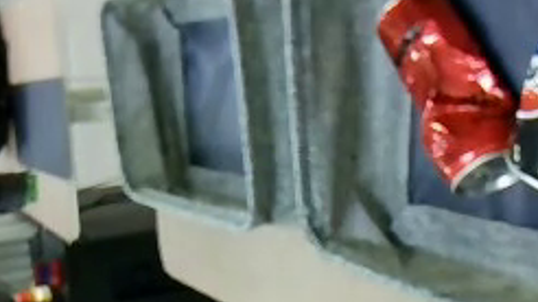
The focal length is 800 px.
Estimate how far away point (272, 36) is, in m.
0.621
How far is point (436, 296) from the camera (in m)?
0.439
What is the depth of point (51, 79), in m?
1.849
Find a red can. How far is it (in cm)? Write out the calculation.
Position in the image: (451, 79)
Edge pixels: (419, 106), (498, 73)
Span in the image = sqrt((498 - 419)^2 + (106 - 73)^2) = 86 px
Actual span ≈ 5.2 cm
Depth = focal length * actual span / span in the image = 800 * 5.2 / 86 = 48.4 cm
